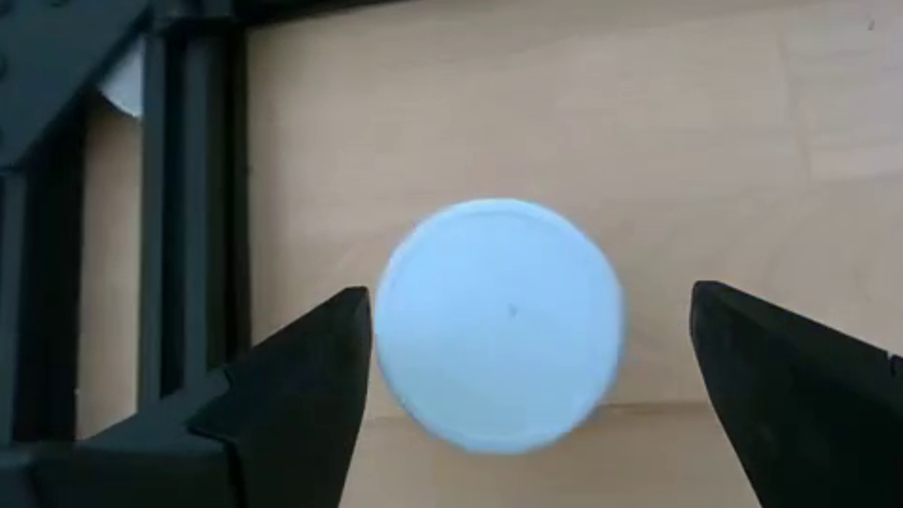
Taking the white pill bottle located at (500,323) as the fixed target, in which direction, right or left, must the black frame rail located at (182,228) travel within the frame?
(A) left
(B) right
(B) right
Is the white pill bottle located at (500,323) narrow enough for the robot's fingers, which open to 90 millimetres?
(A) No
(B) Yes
(B) Yes
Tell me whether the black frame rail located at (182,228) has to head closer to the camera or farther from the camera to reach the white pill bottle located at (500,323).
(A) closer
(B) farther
(A) closer
